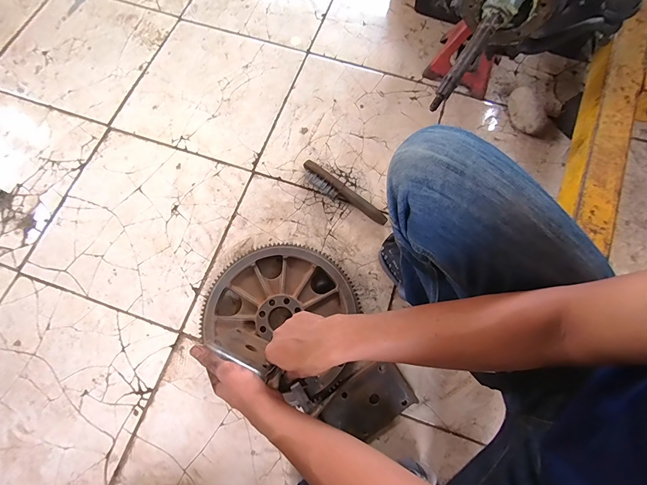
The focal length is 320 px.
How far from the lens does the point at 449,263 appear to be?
341 millimetres

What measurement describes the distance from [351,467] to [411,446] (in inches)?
15.43

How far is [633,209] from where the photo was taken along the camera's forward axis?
757 millimetres

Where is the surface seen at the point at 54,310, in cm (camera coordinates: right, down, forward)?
(-57.9, 14.6, 69.5)

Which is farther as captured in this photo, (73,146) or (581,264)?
(73,146)

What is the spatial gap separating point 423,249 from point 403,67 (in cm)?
74.1

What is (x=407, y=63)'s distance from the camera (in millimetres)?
895

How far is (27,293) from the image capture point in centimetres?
70.6

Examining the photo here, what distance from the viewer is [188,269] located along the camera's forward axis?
28.46 inches

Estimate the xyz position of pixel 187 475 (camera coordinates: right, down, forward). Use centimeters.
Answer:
(-25.5, 43.6, 60.4)

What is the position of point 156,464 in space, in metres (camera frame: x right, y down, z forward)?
(-0.315, 0.420, 0.610)

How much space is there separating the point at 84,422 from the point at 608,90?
124.6cm

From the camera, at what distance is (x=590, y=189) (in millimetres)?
596

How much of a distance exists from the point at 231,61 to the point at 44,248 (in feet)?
2.166

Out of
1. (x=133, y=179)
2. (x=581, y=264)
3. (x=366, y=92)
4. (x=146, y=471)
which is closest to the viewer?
(x=581, y=264)

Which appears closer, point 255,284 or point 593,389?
point 593,389

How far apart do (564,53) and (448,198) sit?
37.73 inches

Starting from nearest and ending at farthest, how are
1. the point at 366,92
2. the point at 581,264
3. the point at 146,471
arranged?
the point at 581,264, the point at 146,471, the point at 366,92

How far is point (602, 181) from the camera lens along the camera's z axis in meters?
0.599

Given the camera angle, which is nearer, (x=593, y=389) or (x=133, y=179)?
(x=593, y=389)

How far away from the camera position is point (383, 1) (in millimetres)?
975

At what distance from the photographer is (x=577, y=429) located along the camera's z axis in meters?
0.318

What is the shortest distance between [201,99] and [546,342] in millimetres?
897
